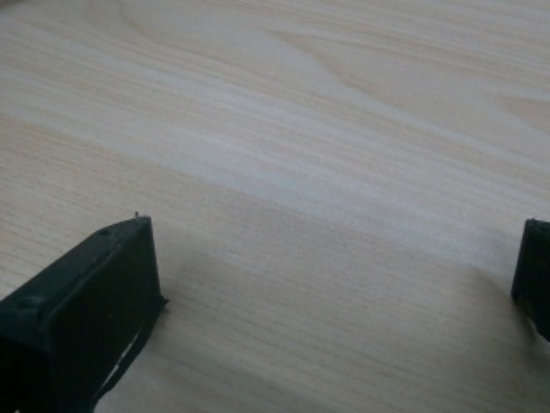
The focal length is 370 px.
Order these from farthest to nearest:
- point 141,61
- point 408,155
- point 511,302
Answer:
1. point 141,61
2. point 408,155
3. point 511,302

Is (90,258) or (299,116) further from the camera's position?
(299,116)

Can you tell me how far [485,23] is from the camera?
0.469ft

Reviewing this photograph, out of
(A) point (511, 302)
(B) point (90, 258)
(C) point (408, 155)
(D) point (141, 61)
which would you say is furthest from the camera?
(D) point (141, 61)

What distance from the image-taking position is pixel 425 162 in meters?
0.115

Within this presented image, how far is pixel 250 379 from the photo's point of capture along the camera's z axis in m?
0.090

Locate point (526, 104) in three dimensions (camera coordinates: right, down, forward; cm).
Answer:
(8.8, -3.6, 12.3)

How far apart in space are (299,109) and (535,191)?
0.079m

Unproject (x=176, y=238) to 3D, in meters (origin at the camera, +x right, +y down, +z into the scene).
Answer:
(-0.028, 0.009, 0.108)

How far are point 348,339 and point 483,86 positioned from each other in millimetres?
101

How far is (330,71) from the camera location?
135 mm

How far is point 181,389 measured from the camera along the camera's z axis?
3.53 inches

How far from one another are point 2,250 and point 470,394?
128 mm

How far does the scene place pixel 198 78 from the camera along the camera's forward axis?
5.37 inches

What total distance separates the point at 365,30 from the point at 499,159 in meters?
0.072

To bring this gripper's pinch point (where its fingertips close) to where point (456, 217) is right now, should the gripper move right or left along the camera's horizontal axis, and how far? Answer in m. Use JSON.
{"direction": "right", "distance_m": 0.036}

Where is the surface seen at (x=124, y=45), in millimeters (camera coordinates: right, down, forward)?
(-57, -61, 146)

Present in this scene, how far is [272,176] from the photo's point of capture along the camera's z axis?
0.115 meters

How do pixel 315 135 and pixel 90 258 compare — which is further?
pixel 315 135

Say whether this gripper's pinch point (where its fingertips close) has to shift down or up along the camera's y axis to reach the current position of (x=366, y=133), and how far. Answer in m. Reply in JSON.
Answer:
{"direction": "up", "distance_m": 0.030}

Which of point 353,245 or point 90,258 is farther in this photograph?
point 353,245

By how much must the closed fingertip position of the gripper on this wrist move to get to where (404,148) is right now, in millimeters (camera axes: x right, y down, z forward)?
(25, -25, 6)

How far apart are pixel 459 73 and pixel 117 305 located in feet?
0.434

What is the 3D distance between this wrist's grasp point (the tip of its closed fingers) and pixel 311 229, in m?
0.008

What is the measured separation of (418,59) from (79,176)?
123 mm

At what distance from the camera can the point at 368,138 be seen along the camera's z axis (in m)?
0.120

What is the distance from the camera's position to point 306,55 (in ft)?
0.456
